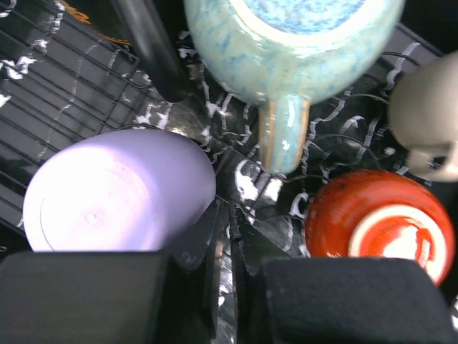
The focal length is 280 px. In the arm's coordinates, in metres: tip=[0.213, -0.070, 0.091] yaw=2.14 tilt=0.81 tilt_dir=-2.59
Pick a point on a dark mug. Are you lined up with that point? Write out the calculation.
Dark mug: pixel (139, 24)
Spot straight below the gripper: (225, 193)
Error right in the picture ~ -0.037 m
Error up in the picture ~ 0.083 m
Picture right, in the arm's axes = (cos(yaw), sin(yaw)) = (cos(2.14), sin(2.14)) = (-0.539, 0.842)
Picture up, in the arm's axes = (-sin(yaw), cos(yaw)) = (-0.842, -0.539)
Move = error right * picture right + error up * picture up = -0.037 * (-0.539, 0.842) + 0.083 * (-0.842, -0.539) = (-0.050, -0.076) m
Goal = tip + move = (0.213, -0.070) + (-0.050, -0.076) = (0.163, -0.146) m
Length of the move = sqrt((-0.050)**2 + (-0.076)**2) = 0.091 m
Lined up (within 0.02 m)? 0.091 >= 0.02, so no
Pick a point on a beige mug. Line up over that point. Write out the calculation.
Beige mug: pixel (424, 100)
Spot straight below the gripper: (225, 193)
Error right in the picture ~ 0.119 m
Error up in the picture ~ 0.065 m
Picture right, in the arm's axes = (cos(yaw), sin(yaw)) = (cos(2.14), sin(2.14)) = (-0.539, 0.842)
Picture up, in the arm's axes = (-sin(yaw), cos(yaw)) = (-0.842, -0.539)
Move = error right * picture right + error up * picture up = 0.119 * (-0.539, 0.842) + 0.065 * (-0.842, -0.539) = (-0.119, 0.065) m
Goal = tip + move = (0.213, -0.070) + (-0.119, 0.065) = (0.094, -0.005) m
Length of the move = sqrt((-0.119)**2 + 0.065**2) = 0.136 m
Lined up before moving (within 0.02 m)? 0.136 >= 0.02, so no
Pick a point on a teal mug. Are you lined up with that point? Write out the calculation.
Teal mug: pixel (283, 55)
Spot straight below the gripper: (225, 193)
Error right in the picture ~ 0.023 m
Error up in the picture ~ 0.071 m
Picture right, in the arm's axes = (cos(yaw), sin(yaw)) = (cos(2.14), sin(2.14)) = (-0.539, 0.842)
Picture up, in the arm's axes = (-sin(yaw), cos(yaw)) = (-0.842, -0.539)
Move = error right * picture right + error up * picture up = 0.023 * (-0.539, 0.842) + 0.071 * (-0.842, -0.539) = (-0.072, -0.019) m
Goal = tip + move = (0.213, -0.070) + (-0.072, -0.019) = (0.141, -0.089) m
Length of the move = sqrt((-0.072)**2 + (-0.019)**2) = 0.074 m
Lined up (within 0.02 m)? 0.074 >= 0.02, so no
